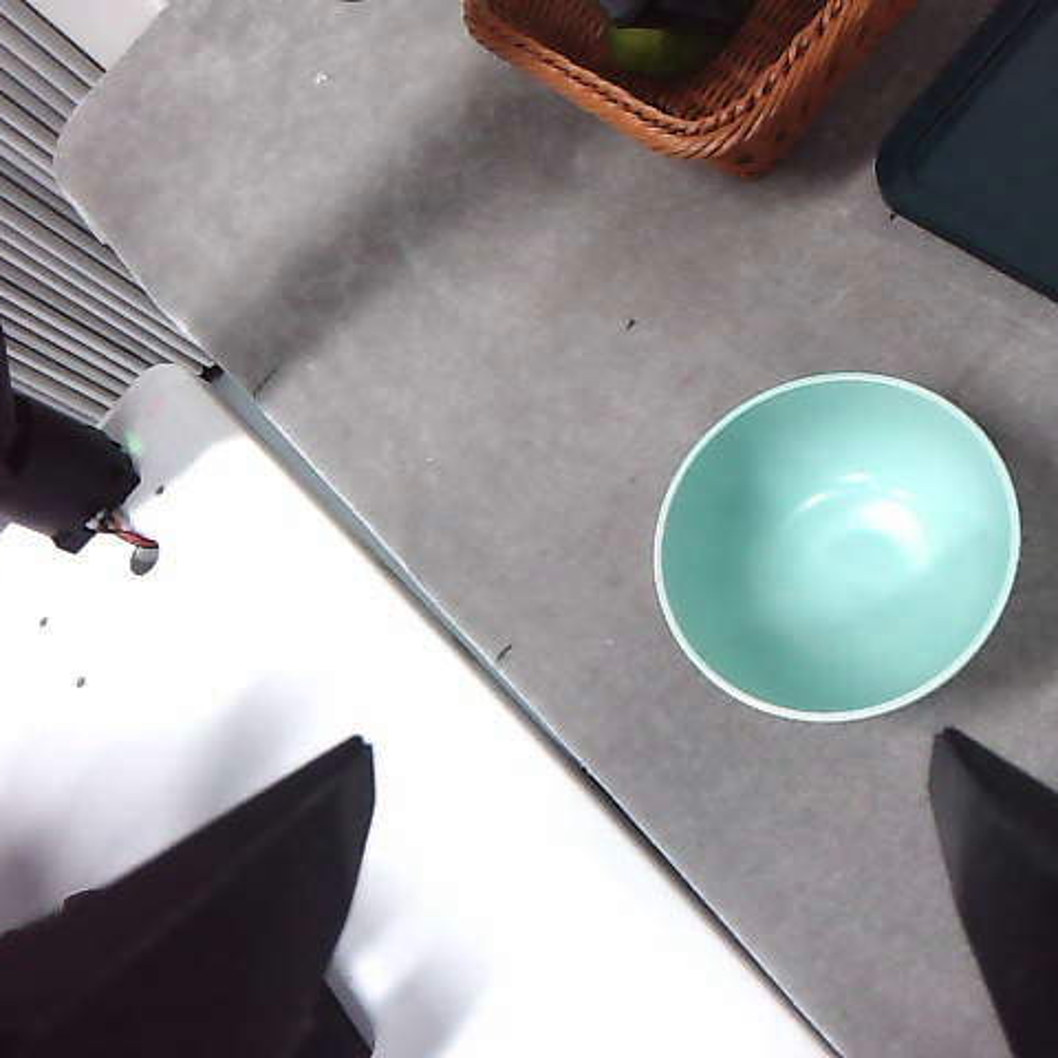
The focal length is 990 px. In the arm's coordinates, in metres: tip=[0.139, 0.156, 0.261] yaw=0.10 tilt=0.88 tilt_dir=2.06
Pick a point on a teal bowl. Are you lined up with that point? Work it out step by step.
Teal bowl: at (838, 547)
Going straight down, the gripper lands at: (950, 898)
Gap right in the image ≈ -0.025 m
Gap up in the image ≈ 0.122 m
Image right, in the arm's axes = (cos(yaw), sin(yaw)) = (cos(0.10), sin(0.10)) = (0.995, 0.100)
Image up, in the arm's axes = (-sin(yaw), cos(yaw)) = (-0.100, 0.995)
Move = gap right · image right + gap up · image up = -0.025 · (0.995, 0.100) + 0.122 · (-0.100, 0.995) = (-0.037, 0.119) m
New position = tip + move = (0.139, 0.156) + (-0.037, 0.119) = (0.102, 0.275) m
Length of the move = √((-0.037)² + 0.119²) = 0.125 m
Lined up (within 0.02 m)? 0.125 ≥ 0.02, so no
